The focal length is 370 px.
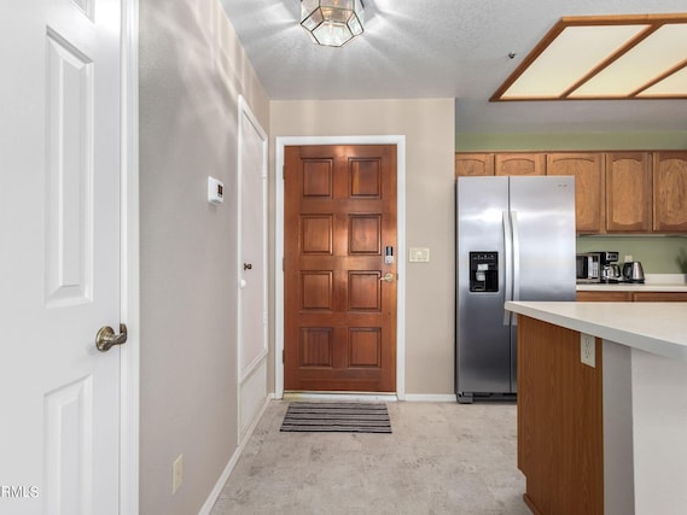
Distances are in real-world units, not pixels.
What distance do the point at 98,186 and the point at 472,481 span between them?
83.3 inches

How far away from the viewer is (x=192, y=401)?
1541 mm

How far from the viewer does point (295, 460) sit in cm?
212

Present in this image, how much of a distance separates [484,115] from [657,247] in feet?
7.70

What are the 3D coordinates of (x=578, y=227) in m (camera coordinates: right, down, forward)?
(2.27, -0.29, 3.59)

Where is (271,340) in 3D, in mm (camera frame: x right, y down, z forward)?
(-602, 691, 3067)

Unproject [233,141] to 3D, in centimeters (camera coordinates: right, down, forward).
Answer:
(-62, -66, 209)

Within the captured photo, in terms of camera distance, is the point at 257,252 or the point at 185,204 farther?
the point at 257,252

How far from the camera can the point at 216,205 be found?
183 cm

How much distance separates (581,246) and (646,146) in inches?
47.7

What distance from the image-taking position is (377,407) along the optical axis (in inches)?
115

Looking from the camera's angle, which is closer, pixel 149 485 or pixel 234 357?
pixel 149 485

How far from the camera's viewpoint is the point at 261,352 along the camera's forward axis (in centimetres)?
272

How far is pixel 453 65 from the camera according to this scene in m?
2.55

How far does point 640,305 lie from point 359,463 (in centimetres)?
161

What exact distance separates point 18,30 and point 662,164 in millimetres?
4733

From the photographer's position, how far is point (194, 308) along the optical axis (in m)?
1.57

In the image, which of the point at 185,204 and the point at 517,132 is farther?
the point at 517,132

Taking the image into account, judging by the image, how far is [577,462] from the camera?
50.0 inches

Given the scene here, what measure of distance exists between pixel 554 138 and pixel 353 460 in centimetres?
366

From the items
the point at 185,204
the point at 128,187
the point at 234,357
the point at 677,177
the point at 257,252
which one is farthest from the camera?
the point at 677,177

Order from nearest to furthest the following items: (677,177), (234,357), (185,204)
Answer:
(185,204)
(234,357)
(677,177)

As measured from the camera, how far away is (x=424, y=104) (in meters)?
3.08
